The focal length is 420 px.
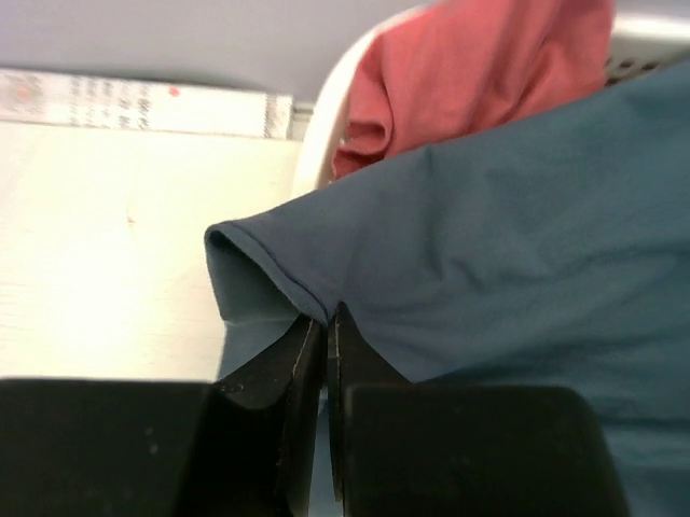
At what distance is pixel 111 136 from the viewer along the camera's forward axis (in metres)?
0.300

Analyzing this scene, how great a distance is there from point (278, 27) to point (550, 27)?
0.147m

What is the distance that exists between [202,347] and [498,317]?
18.6 cm

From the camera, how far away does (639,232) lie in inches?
7.82

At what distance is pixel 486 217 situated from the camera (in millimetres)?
195

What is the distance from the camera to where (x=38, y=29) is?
0.874 feet

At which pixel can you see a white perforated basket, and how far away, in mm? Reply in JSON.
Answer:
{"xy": [321, 124], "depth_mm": 197}

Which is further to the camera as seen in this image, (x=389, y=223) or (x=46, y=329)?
(x=46, y=329)

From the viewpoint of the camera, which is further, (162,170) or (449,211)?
(162,170)

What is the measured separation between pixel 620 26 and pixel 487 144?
3.64 inches

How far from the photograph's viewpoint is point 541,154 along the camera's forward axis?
19.0 centimetres

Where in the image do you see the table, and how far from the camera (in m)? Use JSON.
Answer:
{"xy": [97, 247], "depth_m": 0.290}

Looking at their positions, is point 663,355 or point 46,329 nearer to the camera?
point 663,355

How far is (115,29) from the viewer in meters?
0.259

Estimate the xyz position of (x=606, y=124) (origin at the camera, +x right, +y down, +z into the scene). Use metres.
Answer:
(0.116, -0.063, 0.186)

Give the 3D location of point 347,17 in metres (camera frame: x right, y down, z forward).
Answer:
(0.001, -0.137, 0.232)

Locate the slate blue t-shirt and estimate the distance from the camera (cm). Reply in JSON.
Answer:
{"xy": [518, 247], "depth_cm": 19.8}

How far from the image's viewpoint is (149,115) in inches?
12.17

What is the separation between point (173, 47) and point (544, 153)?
238 mm

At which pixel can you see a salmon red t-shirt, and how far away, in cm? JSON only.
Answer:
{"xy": [464, 65], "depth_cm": 18.4}

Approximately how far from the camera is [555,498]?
3.0 cm
